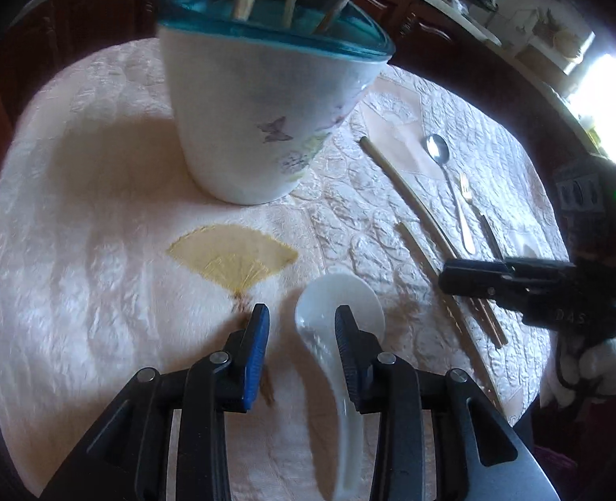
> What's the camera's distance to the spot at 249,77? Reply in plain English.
About 68 millimeters from the camera.
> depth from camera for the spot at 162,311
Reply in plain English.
It's roughly 108 millimeters from the lens.
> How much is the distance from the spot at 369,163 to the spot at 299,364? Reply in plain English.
My estimate is 171 millimeters.
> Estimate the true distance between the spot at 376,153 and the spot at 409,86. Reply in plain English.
141 millimeters
